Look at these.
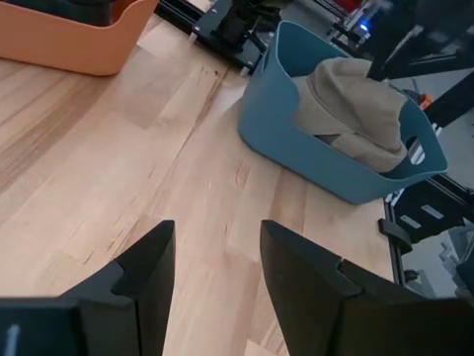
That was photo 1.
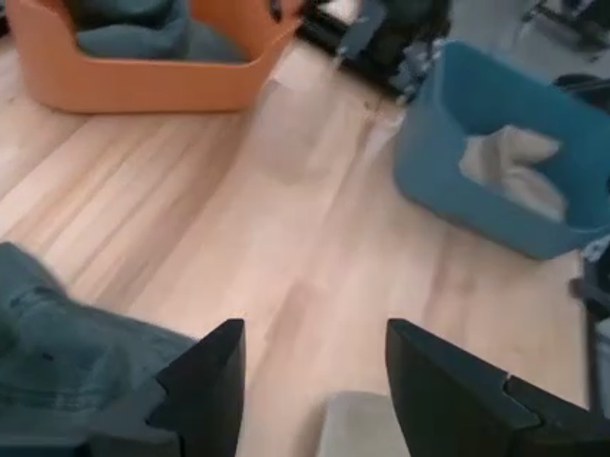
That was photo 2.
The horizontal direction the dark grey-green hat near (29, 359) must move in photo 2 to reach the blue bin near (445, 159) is right.
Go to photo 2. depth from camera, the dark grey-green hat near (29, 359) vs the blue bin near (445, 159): closer
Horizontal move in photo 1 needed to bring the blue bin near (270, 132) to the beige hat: right.
